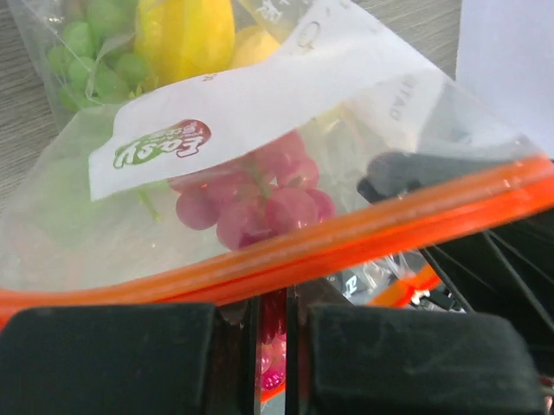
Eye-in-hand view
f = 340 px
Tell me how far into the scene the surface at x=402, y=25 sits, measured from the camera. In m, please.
0.412 m.
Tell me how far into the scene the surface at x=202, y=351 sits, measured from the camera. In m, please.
0.035 m.
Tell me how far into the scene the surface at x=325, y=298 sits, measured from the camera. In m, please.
0.084 m.
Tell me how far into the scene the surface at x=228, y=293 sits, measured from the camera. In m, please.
0.084 m.
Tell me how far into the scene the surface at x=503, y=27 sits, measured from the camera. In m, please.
0.494 m.
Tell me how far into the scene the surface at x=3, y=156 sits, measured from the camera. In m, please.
0.215 m.
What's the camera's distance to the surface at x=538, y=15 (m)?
0.458 m.
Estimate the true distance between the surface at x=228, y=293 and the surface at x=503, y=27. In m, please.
0.609 m.
